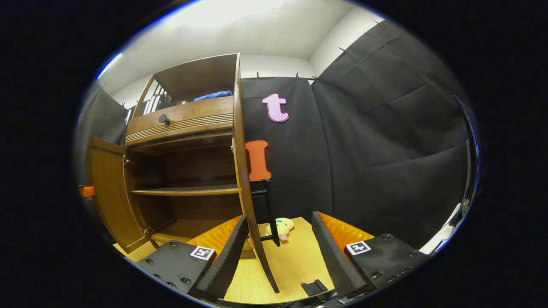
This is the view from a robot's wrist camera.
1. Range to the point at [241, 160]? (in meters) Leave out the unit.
0.180
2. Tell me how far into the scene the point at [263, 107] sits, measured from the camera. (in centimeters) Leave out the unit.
106.6
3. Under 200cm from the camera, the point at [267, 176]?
yes
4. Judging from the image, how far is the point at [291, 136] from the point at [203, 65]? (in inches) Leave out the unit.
34.3
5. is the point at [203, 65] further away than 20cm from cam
yes
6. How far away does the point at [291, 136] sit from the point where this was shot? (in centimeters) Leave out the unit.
106.5
